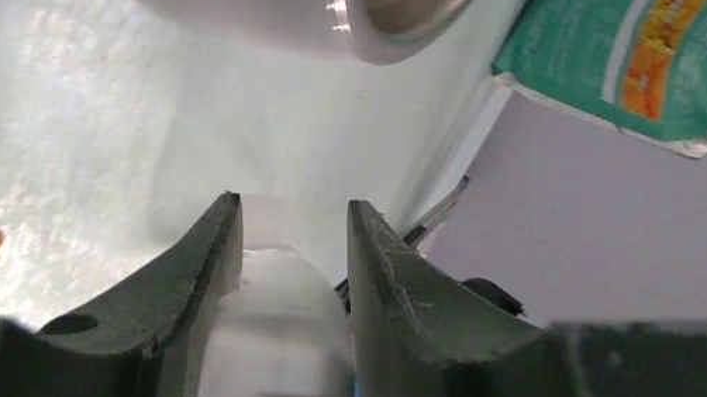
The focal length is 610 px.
What advance is still needed to bring the fingertips level with the teal bag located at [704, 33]? Reply in plain English.
Only counting the approach direction, the teal bag is forward of the fingertip plane by 24.6 cm.

can u tell if the teal bag is left or right of gripper
Reply in plain English.
With the gripper as reference, the teal bag sits to the right.

